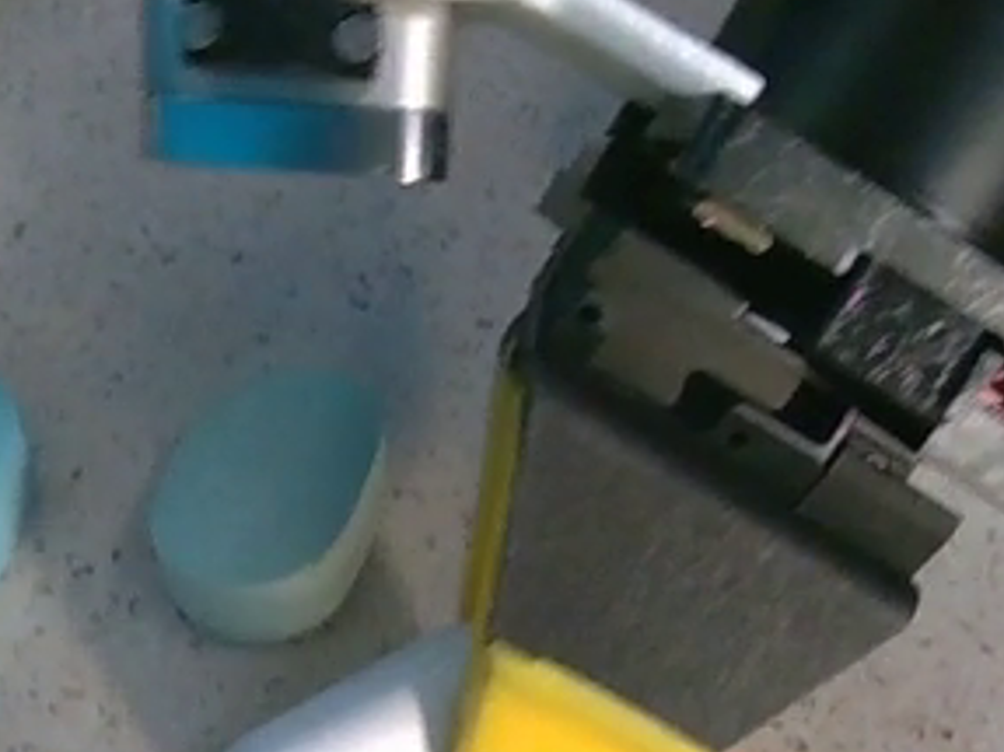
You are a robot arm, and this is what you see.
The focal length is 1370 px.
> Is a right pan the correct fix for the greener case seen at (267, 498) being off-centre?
no
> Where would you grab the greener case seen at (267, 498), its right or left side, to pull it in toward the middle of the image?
right
